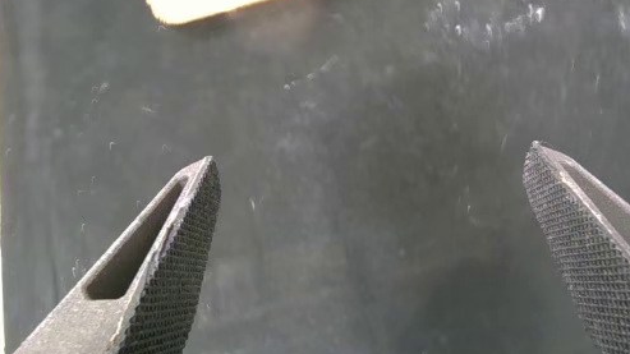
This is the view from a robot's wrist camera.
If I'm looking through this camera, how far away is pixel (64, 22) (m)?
about 0.448 meters
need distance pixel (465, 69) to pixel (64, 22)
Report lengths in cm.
about 41.4 centimeters
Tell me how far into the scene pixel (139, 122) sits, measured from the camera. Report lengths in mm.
about 397 millimeters
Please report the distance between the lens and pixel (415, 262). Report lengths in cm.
about 32.4 centimeters
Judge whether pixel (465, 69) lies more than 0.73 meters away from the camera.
no
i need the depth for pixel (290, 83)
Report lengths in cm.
about 38.9 centimeters
